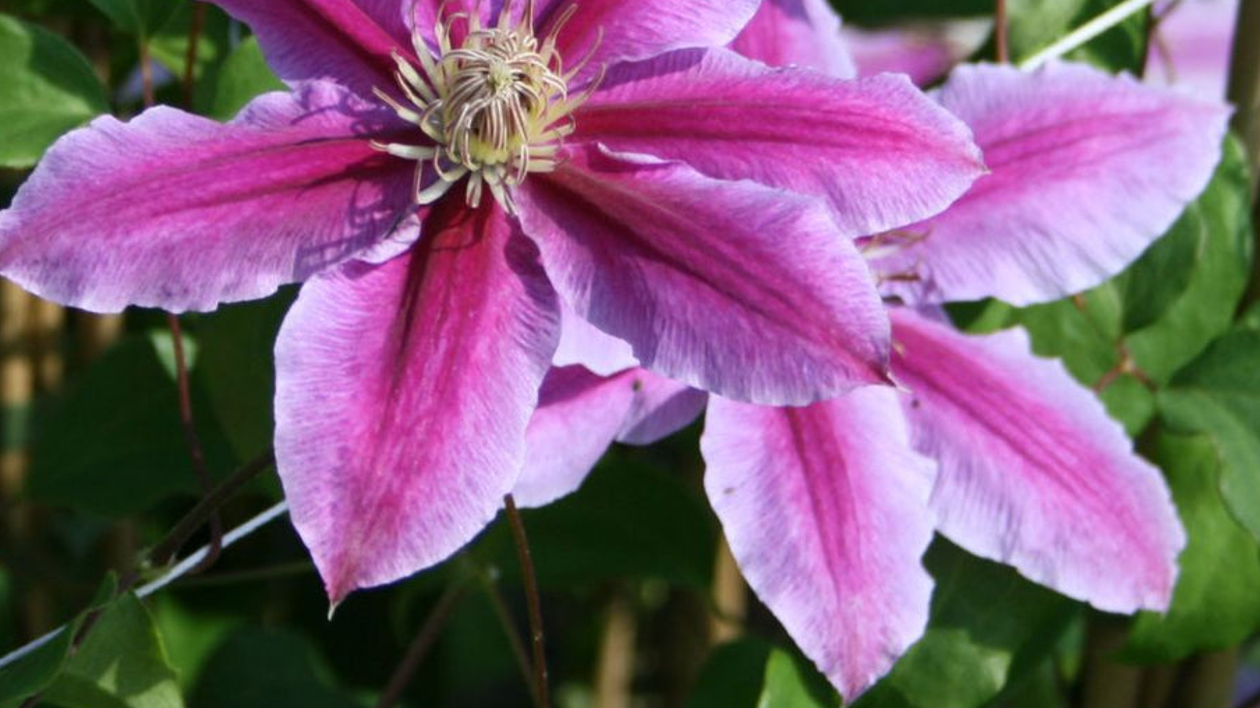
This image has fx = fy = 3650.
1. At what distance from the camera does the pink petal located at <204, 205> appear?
~49.6 cm
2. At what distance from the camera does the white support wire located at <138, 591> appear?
~52.1 cm
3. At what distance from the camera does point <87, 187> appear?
~49.0 cm
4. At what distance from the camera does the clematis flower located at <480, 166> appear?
~50.7 cm
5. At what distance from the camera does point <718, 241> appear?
~49.2 cm
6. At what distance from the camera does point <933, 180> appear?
~50.2 cm
